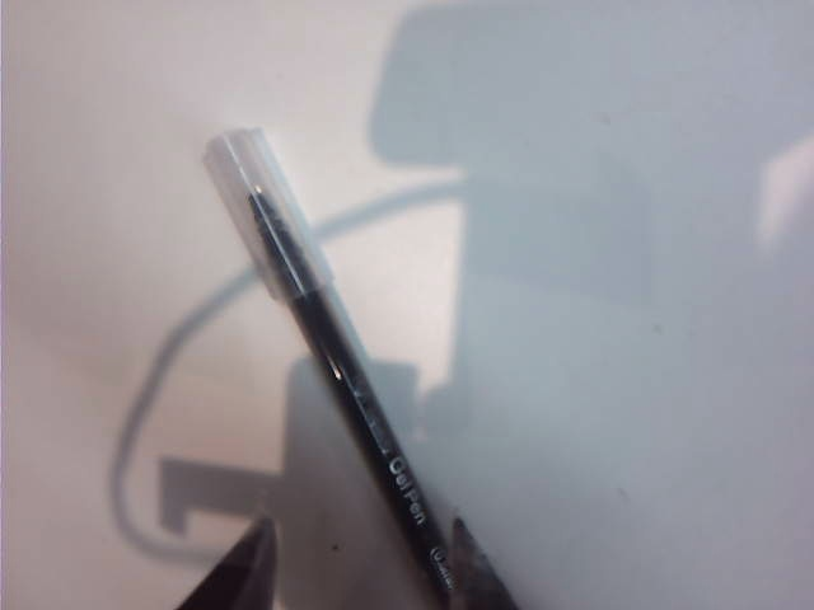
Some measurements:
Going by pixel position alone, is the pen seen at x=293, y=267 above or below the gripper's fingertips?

above

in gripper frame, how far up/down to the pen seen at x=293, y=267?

up by 2.4 centimetres

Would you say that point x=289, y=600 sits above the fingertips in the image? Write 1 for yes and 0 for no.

0

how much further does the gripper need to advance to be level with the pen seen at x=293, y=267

4.6 centimetres

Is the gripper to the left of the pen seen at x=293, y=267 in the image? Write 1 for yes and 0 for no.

0

